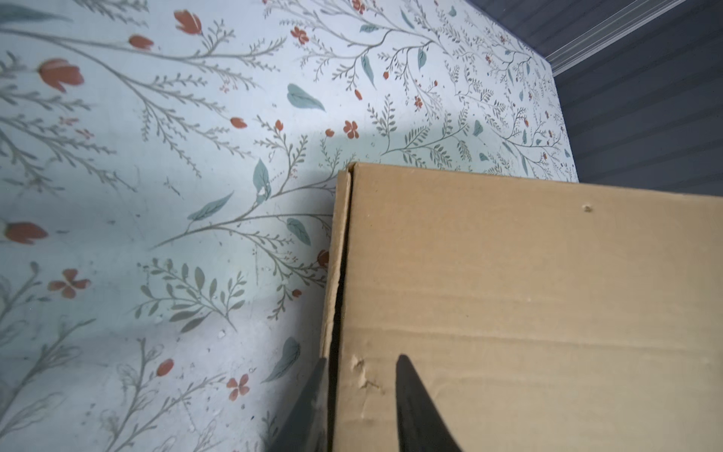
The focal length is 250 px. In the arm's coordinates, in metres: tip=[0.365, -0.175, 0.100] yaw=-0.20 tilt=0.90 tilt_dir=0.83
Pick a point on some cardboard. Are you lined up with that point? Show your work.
Cardboard: at (543, 292)
Where the gripper would land if lowered vertically: (285, 342)
Offset right in the image: about 0.127 m
Offset up in the image: about 0.028 m
Image right, in the arm's axes = (cos(yaw), sin(yaw)) = (cos(-0.20), sin(-0.20)) = (0.980, -0.199)
Image up, in the arm's axes = (-sin(yaw), cos(yaw)) = (0.199, 0.980)
Move = offset right * image right + offset up * image up = 0.127 * (0.980, -0.199) + 0.028 * (0.199, 0.980) = (0.130, 0.002) m
New position = tip + move = (0.365, -0.175) + (0.130, 0.002) = (0.495, -0.173) m
Length of the move = sqrt(0.130^2 + 0.002^2) = 0.130 m
Lined up (within 0.02 m)? 0.130 >= 0.02, so no
